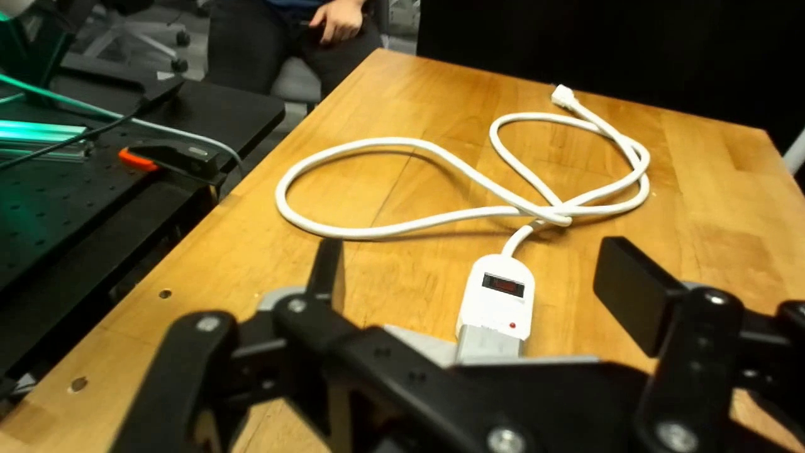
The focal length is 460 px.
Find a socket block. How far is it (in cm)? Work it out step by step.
Location: (497, 298)
Endpoints: (463, 293), (534, 293)
Size in the image = 534 − 463 = 71 px
Actual size ≈ 5.3 cm
Depth = focal length × actual size / size in the image = 460 × 5.3 / 71 = 34.3 cm
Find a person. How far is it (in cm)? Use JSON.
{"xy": [340, 22], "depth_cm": 115.4}
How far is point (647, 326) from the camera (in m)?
0.127
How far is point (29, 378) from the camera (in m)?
0.307
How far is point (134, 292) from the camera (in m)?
0.360
